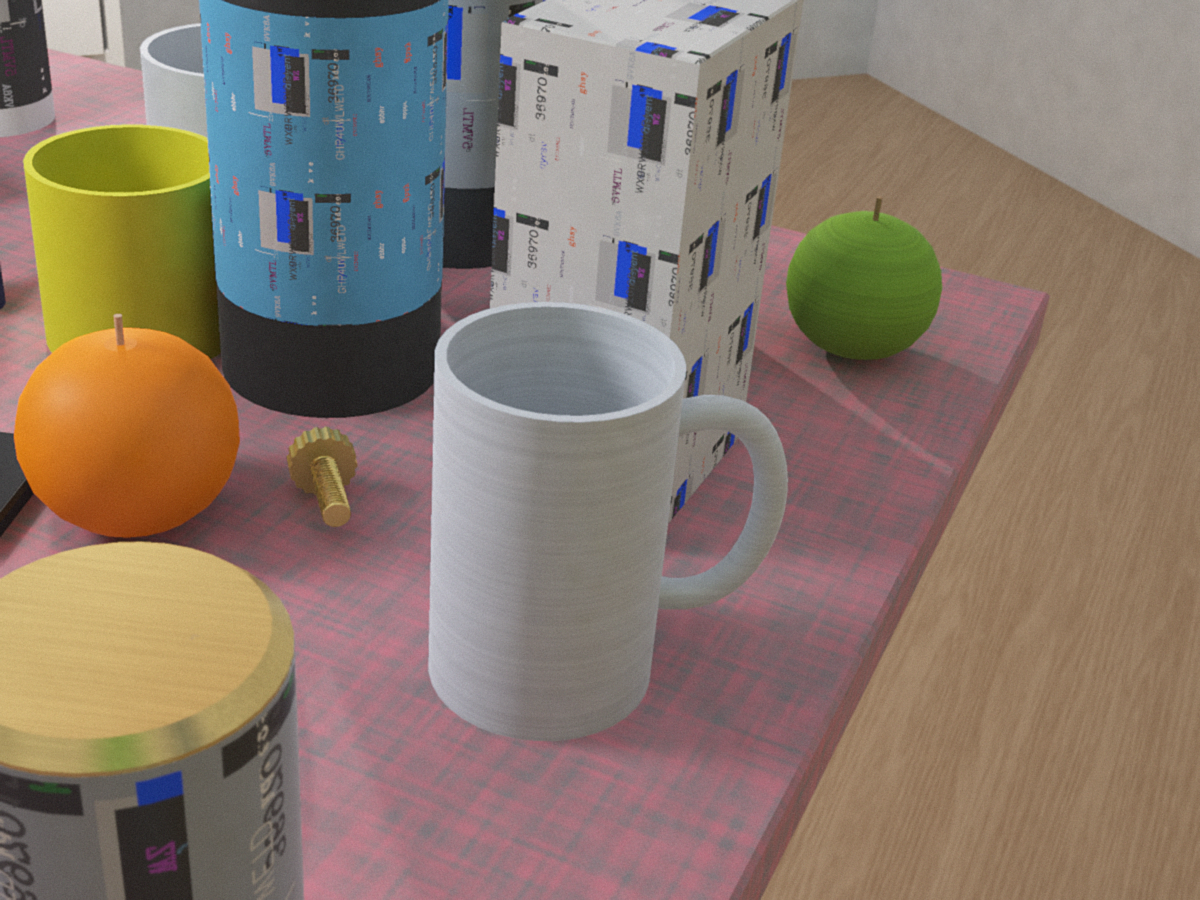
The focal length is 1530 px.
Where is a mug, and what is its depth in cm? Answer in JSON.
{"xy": [124, 234], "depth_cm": 57.7}
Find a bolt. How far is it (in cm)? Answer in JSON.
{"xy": [324, 470], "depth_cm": 53.0}
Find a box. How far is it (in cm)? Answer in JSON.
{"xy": [647, 175], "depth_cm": 46.5}
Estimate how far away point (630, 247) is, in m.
0.479
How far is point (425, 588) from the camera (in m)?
0.505
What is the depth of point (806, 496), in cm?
57.0
